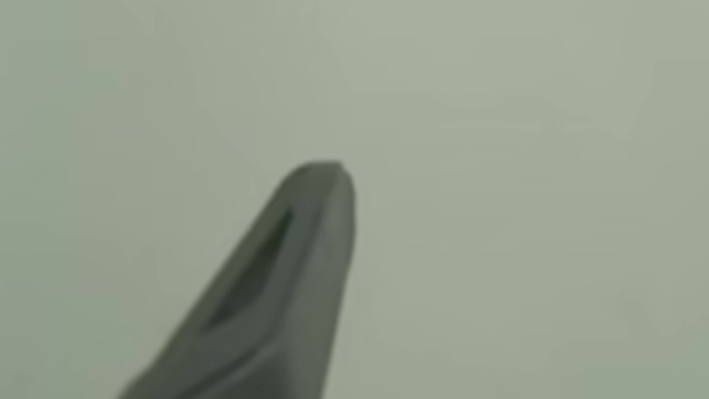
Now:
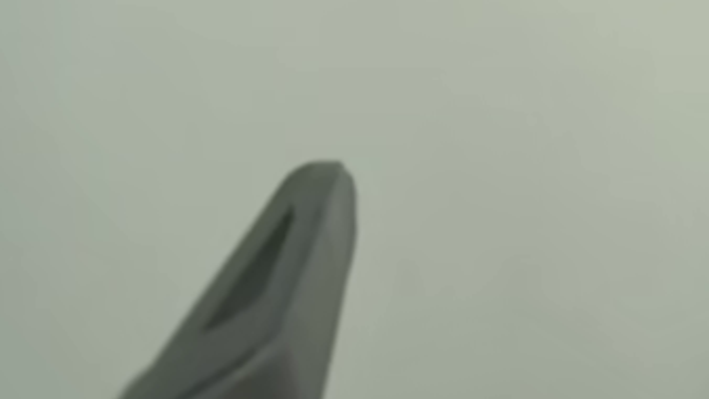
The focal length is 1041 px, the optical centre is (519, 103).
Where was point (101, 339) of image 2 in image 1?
[362, 379]
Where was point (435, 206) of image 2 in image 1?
[674, 268]
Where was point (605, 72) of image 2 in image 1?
out of view
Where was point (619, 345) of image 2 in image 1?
out of view
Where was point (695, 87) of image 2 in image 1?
out of view
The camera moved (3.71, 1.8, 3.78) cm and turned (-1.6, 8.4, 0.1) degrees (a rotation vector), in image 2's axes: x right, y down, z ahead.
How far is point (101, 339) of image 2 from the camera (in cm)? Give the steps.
Match in image 1: (362, 379)
Lens distortion: small
Without the rotation = (362, 379) rotated by (1.6, -8.4, -0.1) degrees = (203, 357)
Parallax in x = 203 − 101 = 102 px
Pixels from centre = 203 − 519 = -316 px
Depth = (focal length × move right − pixels from centre × move ahead) / parallax = (1041 × 3.71 − (-316) × 3.78) / 102 = (3862.11 − (-1194.48)) / 102 = 5056.59 / 102 = 49.6 cm
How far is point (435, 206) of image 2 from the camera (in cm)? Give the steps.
Match in image 1: (674, 268)
Lens distortion: small
Without the rotation = (674, 268) rotated by (1.6, -8.4, -0.1) degrees = (520, 237)
Parallax in x = 520 − 435 = 85 px
Pixels from centre = 520 − 519 = 1 px
Depth = (focal length × move right − pixels from centre × move ahead) / parallax = (1041 × 3.71 − 1 × 3.78) / 85 = (3862.11 − 3.78) / 85 = 3858.33 / 85 = 45.4 cm
